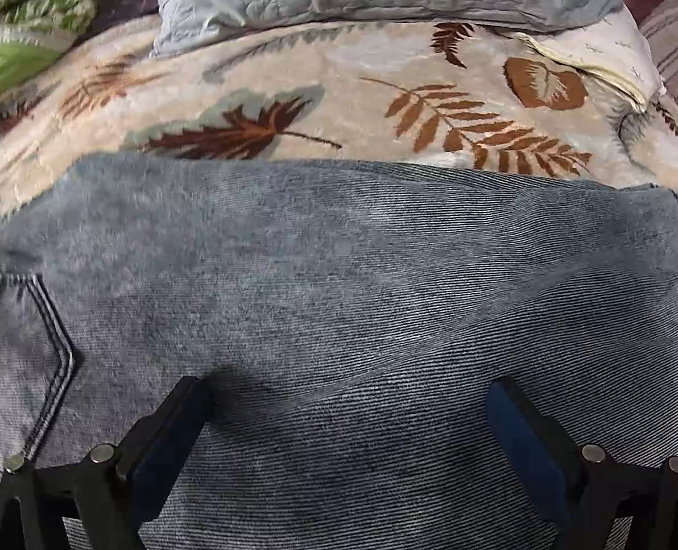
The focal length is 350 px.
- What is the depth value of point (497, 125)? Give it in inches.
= 8.8
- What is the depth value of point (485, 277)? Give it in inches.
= 5.3
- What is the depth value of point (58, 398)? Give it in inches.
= 3.8
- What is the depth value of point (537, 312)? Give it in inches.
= 4.6
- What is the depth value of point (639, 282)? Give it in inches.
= 5.0
